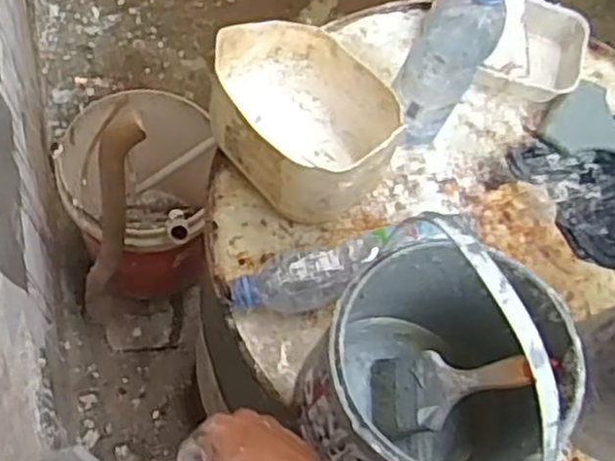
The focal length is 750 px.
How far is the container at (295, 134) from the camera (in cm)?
72.7
